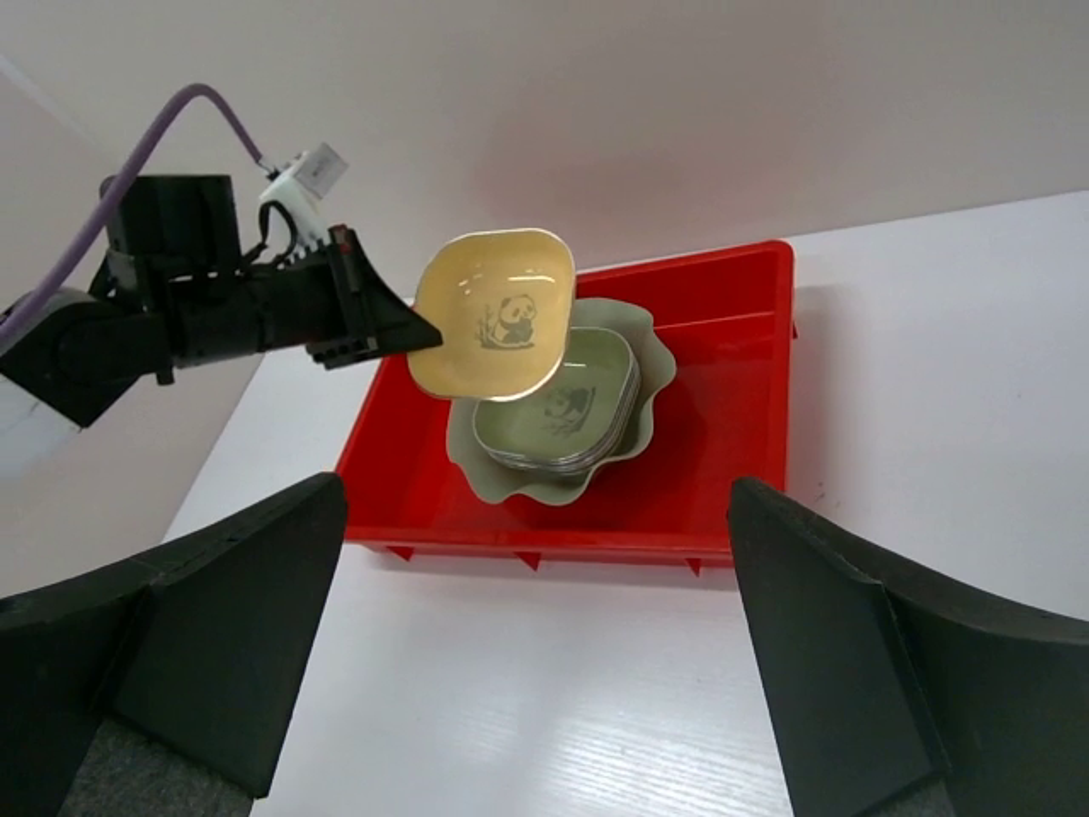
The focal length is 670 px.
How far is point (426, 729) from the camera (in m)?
0.55
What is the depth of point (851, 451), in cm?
52.8
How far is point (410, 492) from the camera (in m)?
0.71
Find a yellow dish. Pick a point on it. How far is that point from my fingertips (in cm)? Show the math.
Where the fingertips would meet: at (533, 489), depth ≈ 14.9 cm
Yellow dish: at (497, 290), depth ≈ 57.5 cm
Ahead = object depth − fingertip depth = 57.5 − 14.9 = 42.6 cm
Right of the fingertips ≈ -4.7 cm
Down from the fingertips ≈ -11.7 cm
Total distance = √(ahead² + right² + down²) = √(42.6² + (-4.7)² + (-11.7)²) = 44.4 cm
